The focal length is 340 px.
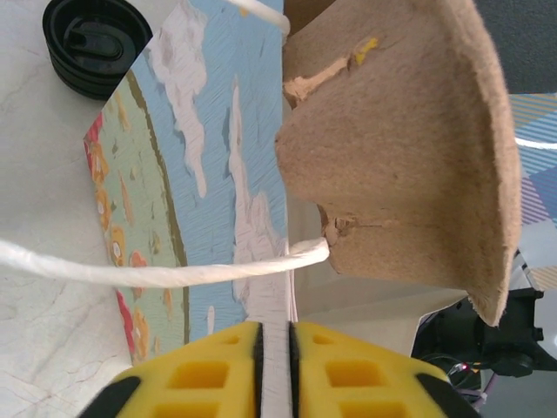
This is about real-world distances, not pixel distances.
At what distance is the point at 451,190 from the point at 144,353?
0.25m

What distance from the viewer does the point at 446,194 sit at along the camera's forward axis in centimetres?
6.7

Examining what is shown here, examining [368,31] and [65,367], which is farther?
[65,367]

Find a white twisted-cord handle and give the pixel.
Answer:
[157, 272]

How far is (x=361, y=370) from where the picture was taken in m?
0.07

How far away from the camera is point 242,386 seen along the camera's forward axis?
0.196 ft

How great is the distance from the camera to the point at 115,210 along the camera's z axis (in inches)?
10.43

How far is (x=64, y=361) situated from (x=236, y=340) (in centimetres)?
26.6

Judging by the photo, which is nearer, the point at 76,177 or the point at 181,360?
the point at 181,360

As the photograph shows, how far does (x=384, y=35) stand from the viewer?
0.236ft

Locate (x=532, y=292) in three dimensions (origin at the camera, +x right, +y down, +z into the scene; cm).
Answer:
(29.4, 9.3, 38.4)

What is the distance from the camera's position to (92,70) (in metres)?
0.30

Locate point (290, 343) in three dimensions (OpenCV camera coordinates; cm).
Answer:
(0.4, 3.2, 8.2)

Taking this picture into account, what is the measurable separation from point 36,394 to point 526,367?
466 mm

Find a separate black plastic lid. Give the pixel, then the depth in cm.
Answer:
(97, 43), 31.9 cm

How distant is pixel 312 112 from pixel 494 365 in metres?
0.45

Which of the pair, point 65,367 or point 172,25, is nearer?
point 172,25

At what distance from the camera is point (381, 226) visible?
89mm

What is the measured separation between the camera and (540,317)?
36.5cm
